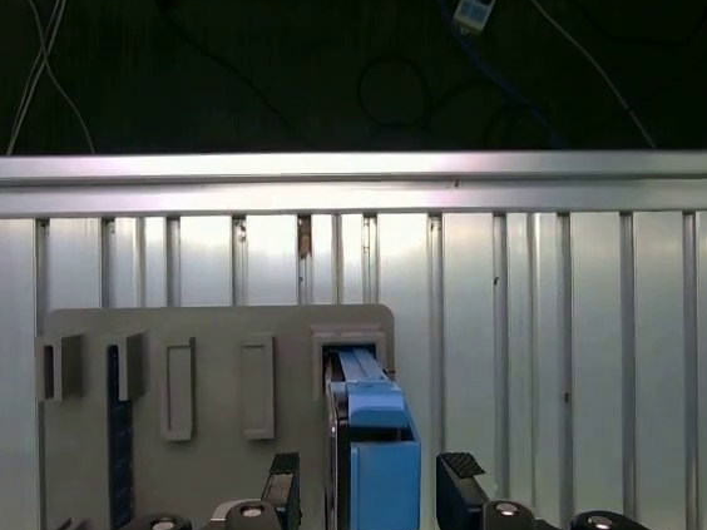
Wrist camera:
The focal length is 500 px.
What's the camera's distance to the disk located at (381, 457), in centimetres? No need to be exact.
14
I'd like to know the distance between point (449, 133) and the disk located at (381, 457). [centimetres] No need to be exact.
108
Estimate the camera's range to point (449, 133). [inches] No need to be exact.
45
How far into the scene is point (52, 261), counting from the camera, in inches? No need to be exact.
12
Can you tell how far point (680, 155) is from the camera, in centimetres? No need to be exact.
31
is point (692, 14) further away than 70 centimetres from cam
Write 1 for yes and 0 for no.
1
